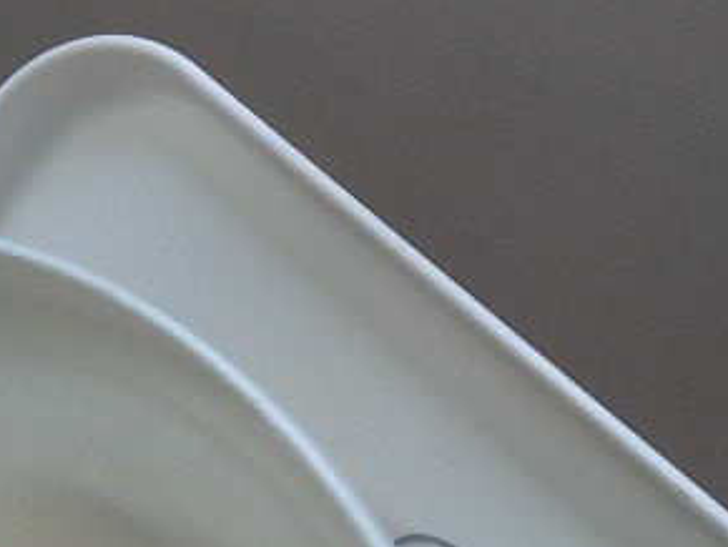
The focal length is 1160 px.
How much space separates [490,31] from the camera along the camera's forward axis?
0.768 ft

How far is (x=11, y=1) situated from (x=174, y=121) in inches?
2.30

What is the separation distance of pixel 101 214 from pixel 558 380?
0.364ft

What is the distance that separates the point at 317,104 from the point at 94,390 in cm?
7.7

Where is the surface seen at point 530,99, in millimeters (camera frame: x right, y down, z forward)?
(33, -34, 229)

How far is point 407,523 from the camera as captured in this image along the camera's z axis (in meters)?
0.22

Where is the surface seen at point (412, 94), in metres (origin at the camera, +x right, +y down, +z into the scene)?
(0.010, -0.037, 0.239)

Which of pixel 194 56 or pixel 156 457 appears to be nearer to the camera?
pixel 156 457

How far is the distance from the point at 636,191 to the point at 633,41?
1.15 inches

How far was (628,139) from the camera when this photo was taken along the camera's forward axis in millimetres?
220

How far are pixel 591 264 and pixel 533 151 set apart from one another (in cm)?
2.6

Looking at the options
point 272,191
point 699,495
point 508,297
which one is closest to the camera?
point 699,495

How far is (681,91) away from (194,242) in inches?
4.16

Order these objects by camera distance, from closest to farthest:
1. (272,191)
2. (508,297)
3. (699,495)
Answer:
(699,495), (508,297), (272,191)

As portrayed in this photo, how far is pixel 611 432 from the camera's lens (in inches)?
8.22

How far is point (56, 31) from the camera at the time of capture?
27.7 cm

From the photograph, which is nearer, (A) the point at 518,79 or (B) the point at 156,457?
(B) the point at 156,457

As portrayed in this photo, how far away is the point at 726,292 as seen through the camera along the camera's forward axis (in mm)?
209

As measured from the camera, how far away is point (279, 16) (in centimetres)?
25.4

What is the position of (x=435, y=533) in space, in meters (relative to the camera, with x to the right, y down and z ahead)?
(0.014, 0.050, 0.222)

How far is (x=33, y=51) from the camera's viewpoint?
0.914 feet

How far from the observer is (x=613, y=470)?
210 millimetres

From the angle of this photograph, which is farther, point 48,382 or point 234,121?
point 234,121
